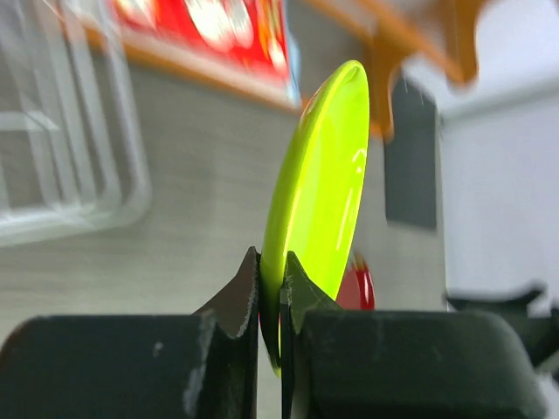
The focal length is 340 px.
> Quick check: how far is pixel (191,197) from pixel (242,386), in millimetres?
289 millimetres
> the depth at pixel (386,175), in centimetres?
60.6 centimetres
